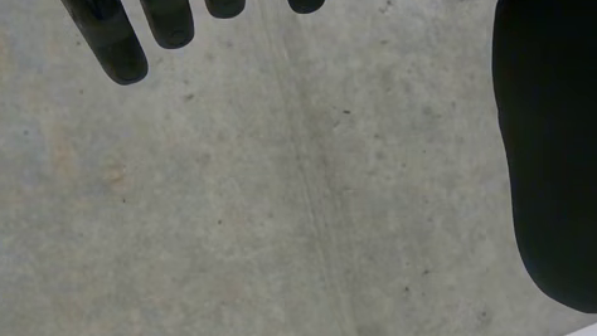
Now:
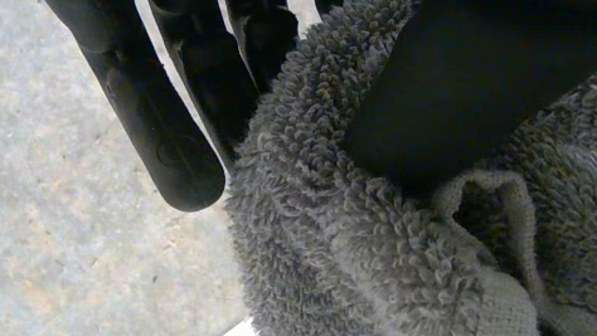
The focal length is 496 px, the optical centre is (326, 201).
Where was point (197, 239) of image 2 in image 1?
out of view
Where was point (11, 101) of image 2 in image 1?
[151, 228]
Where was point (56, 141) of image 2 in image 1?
[171, 266]
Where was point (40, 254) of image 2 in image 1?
out of view
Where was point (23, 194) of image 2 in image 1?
[133, 300]
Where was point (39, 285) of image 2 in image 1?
out of view
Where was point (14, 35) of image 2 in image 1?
[171, 181]
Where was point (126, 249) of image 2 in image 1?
out of view
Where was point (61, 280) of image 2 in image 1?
out of view
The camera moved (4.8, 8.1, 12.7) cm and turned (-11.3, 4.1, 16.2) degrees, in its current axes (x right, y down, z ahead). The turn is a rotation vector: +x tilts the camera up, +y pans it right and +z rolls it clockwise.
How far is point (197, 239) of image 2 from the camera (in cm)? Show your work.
In image 1: out of view, so can't triangulate
Estimated depth ≈ 56.0 cm
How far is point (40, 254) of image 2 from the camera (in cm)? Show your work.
In image 1: out of view, so can't triangulate
Estimated depth ≈ 50.7 cm
